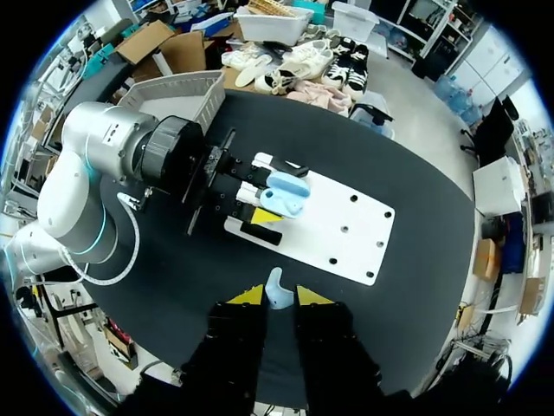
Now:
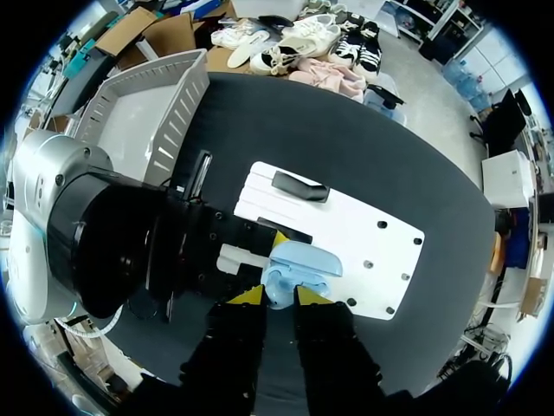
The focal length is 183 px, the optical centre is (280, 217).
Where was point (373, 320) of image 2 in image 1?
[355, 283]
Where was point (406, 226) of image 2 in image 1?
[376, 202]
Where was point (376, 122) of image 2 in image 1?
[350, 127]
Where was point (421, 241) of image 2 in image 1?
[391, 214]
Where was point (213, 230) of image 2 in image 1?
[234, 167]
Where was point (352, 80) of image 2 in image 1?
[340, 98]
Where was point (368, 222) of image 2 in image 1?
[341, 196]
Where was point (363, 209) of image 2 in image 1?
[336, 186]
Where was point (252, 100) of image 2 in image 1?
[257, 112]
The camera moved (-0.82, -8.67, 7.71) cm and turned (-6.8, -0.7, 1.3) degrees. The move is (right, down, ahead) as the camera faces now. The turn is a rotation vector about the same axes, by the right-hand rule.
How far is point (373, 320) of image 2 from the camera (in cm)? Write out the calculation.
Same point in image 1: (355, 283)
Lens distortion: too large to triangulate
Depth by eye: about 24.2 cm
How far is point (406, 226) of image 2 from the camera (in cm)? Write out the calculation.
Same point in image 1: (376, 202)
Lens distortion: too large to triangulate
Depth by eye: about 23.7 cm
